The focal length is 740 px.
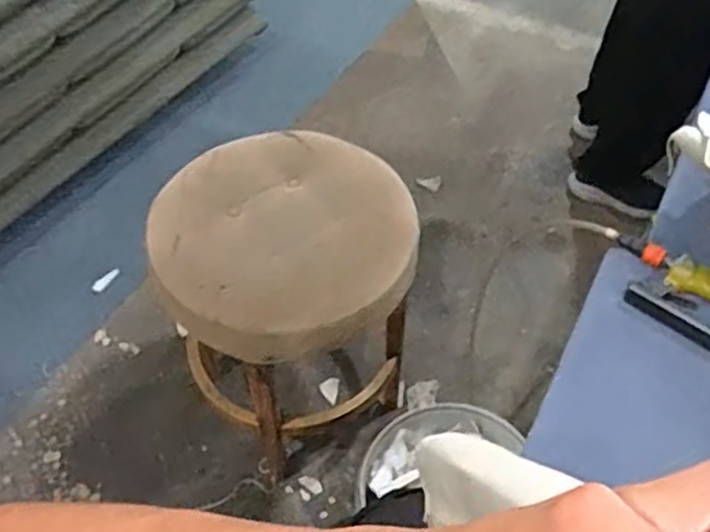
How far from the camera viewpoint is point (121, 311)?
1.841 meters

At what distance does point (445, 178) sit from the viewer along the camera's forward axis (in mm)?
2097

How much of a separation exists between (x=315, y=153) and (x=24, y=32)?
2.895 feet

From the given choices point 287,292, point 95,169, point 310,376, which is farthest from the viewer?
point 95,169

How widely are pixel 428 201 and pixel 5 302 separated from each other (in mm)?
1127

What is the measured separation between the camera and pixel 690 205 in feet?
3.242

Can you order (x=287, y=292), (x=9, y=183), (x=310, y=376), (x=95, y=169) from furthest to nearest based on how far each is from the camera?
1. (x=95, y=169)
2. (x=9, y=183)
3. (x=310, y=376)
4. (x=287, y=292)

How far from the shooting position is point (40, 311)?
6.155 ft

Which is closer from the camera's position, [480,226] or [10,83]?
[10,83]

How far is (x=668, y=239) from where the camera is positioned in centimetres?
99.6

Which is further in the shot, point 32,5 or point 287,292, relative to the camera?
point 32,5

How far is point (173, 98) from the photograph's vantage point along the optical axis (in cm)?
226.1

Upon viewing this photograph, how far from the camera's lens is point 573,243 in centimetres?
200.0

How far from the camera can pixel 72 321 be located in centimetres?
185.0

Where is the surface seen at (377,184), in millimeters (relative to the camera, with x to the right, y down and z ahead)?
(39, -139, 1271)

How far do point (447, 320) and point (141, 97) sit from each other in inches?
42.67

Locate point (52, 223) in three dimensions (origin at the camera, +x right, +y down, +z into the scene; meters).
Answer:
(-0.819, -0.116, 2.056)

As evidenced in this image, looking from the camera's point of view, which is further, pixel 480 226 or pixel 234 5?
pixel 234 5

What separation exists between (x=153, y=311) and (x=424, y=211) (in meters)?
0.757

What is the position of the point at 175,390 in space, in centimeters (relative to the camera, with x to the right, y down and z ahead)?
(-41.1, 28.8, 173.1)

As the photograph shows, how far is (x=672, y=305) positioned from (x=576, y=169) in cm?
125.7

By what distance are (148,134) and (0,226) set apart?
0.485 meters

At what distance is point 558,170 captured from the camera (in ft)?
6.929
